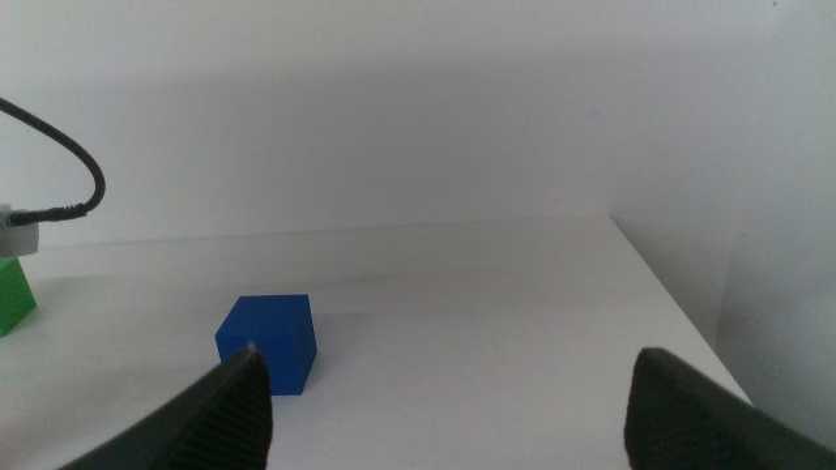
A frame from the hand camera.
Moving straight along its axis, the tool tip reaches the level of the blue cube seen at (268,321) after 25.4 cm.
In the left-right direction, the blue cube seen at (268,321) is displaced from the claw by 10.9 cm left.
